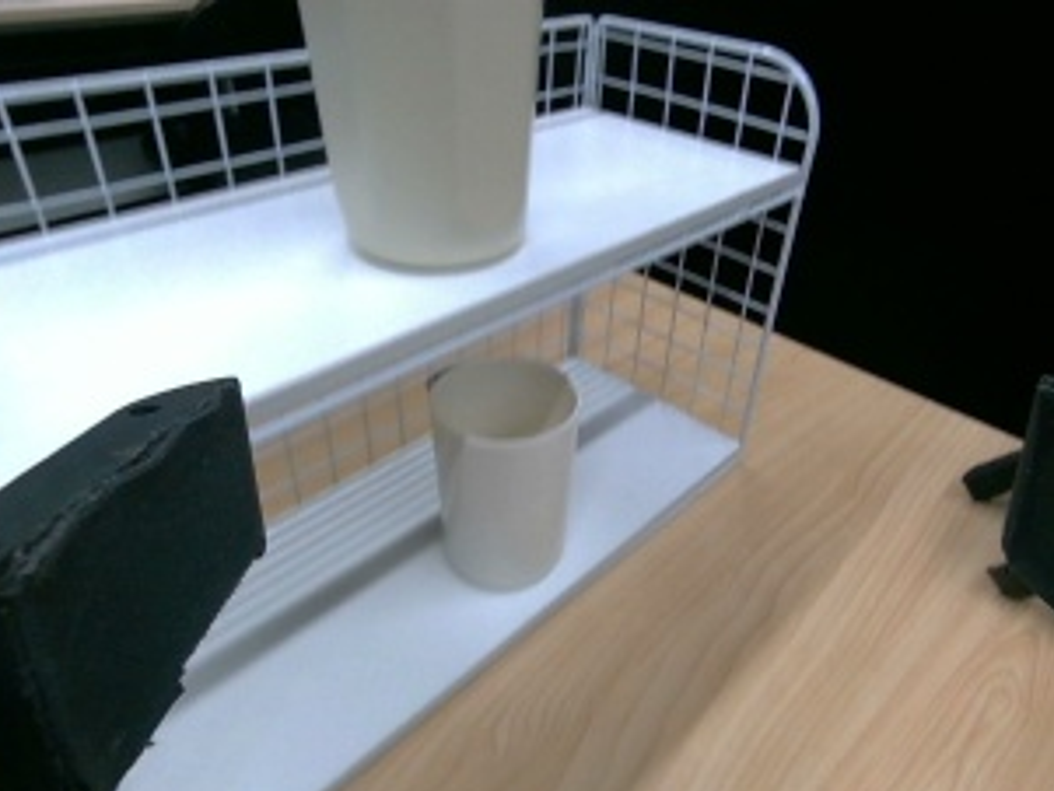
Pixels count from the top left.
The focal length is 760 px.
Edge to edge, the white cup at (502, 400) spans 6.1 cm.
The longest visible dimension of the white cup at (502, 400) is 11.5 cm.
Judging by eye, the white cup at (502, 400) is 38.5 cm from the camera.
